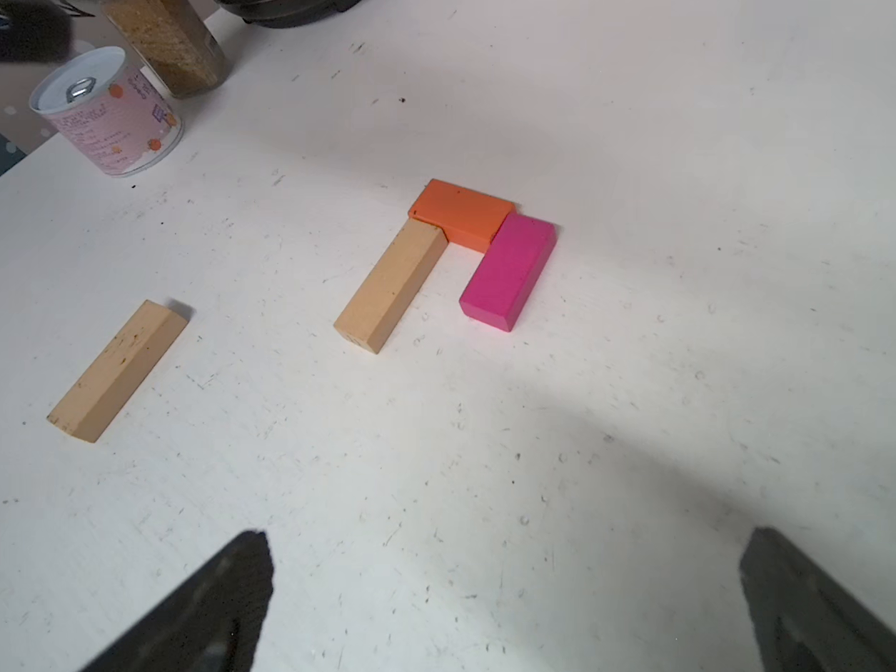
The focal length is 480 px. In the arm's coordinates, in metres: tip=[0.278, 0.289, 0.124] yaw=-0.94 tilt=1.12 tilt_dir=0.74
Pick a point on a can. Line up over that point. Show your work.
Can: pixel (99, 101)
Spot straight below the gripper: (567, 609)
Gap right in the image ≈ -0.320 m
Gap up in the image ≈ 0.289 m
Image right, in the arm's axes = (cos(yaw), sin(yaw)) = (cos(-0.94), sin(-0.94)) = (0.590, -0.808)
Image up, in the arm's axes = (-sin(yaw), cos(yaw)) = (0.808, 0.590)
Move = gap right * image right + gap up * image up = -0.320 * (0.590, -0.808) + 0.289 * (0.808, 0.590) = (0.045, 0.429) m
Goal = tip + move = (0.278, 0.289) + (0.045, 0.429) = (0.323, 0.718) m
Length of the move = sqrt(0.045^2 + 0.429^2) = 0.431 m
Already lined up (within 0.02 m)? 0.431 >= 0.02, so no
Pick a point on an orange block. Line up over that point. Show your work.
Orange block: pixel (470, 215)
Spot straight below the gripper: (567, 609)
Gap right in the image ≈ -0.043 m
Gap up in the image ≈ 0.180 m
Image right, in the arm's axes = (cos(yaw), sin(yaw)) = (cos(-0.94), sin(-0.94)) = (0.590, -0.808)
Image up, in the arm's axes = (-sin(yaw), cos(yaw)) = (0.808, 0.590)
Move = gap right * image right + gap up * image up = -0.043 * (0.590, -0.808) + 0.180 * (0.808, 0.590) = (0.120, 0.141) m
Goal = tip + move = (0.278, 0.289) + (0.120, 0.141) = (0.398, 0.430) m
Length of the move = sqrt(0.120^2 + 0.141^2) = 0.185 m
Already lined up (within 0.02 m)? 0.185 >= 0.02, so no
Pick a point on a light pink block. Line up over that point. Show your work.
Light pink block: pixel (518, 253)
Spot straight below the gripper: (567, 609)
Gap right in the image ≈ -0.015 m
Gap up in the image ≈ 0.149 m
Image right, in the arm's axes = (cos(yaw), sin(yaw)) = (cos(-0.94), sin(-0.94)) = (0.590, -0.808)
Image up, in the arm's axes = (-sin(yaw), cos(yaw)) = (0.808, 0.590)
Move = gap right * image right + gap up * image up = -0.015 * (0.590, -0.808) + 0.149 * (0.808, 0.590) = (0.112, 0.100) m
Goal = tip + move = (0.278, 0.289) + (0.112, 0.100) = (0.390, 0.389) m
Length of the move = sqrt(0.112^2 + 0.100^2) = 0.150 m
Already lined up (within 0.02 m)? 0.150 >= 0.02, so no
